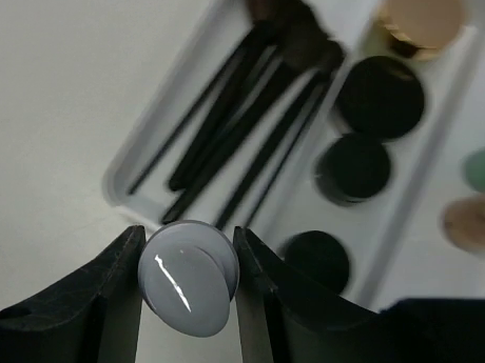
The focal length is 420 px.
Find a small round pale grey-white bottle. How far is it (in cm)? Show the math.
Location: (188, 277)
Edges: (172, 328), (203, 223)
Size in pixels = sqrt((203 - 172)**2 + (328 - 223)**2) = 109 px
Actual size ~ 3.0 cm
Distance = focal length * actual size / size in pixels = 420 * 3.0 / 109 = 11.6 cm
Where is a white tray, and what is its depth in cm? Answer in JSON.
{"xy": [161, 106], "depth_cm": 29.0}
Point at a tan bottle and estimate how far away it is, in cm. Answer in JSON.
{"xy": [482, 221], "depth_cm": 25.6}
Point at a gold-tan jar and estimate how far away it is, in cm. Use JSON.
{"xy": [422, 17], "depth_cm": 28.0}
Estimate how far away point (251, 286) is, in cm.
9.7
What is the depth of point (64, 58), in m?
0.32
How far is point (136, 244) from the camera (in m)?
0.13
